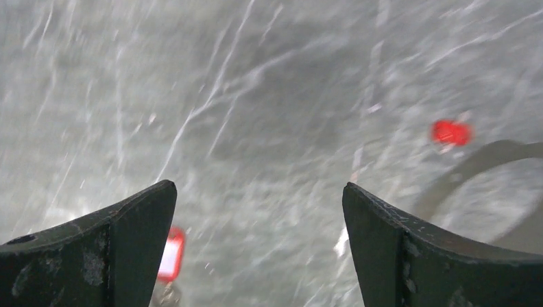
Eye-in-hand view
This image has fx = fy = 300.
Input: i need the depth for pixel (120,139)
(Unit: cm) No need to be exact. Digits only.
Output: 24
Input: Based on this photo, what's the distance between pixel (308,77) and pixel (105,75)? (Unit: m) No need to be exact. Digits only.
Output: 0.17
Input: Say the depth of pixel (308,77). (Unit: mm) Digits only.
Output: 271
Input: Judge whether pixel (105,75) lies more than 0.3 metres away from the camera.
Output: No.
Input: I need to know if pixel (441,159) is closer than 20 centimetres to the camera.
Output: No.
